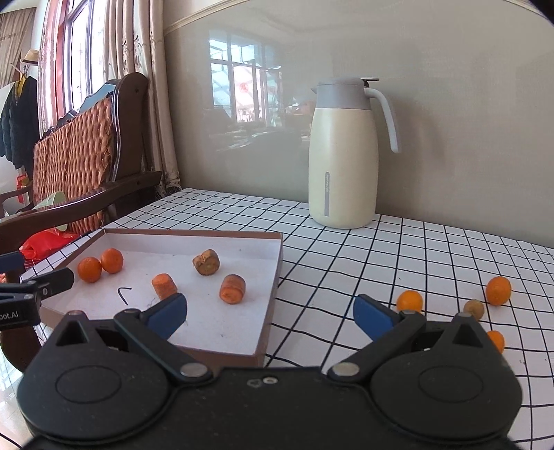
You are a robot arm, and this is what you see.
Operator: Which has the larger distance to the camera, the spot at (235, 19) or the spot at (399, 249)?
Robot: The spot at (235, 19) is farther.
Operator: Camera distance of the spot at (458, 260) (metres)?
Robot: 0.340 metres, roughly.
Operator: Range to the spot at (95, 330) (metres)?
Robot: Roughly 0.065 metres.
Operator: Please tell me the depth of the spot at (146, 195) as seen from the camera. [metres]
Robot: It's about 0.746 metres away.
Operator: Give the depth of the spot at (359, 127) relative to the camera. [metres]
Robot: 0.386 metres.
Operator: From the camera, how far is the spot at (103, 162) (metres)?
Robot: I'd say 0.655 metres.
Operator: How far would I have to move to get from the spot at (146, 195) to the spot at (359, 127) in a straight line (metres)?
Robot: My estimate is 0.652 metres.
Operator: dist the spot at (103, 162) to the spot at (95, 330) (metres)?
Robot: Looks like 0.791 metres.
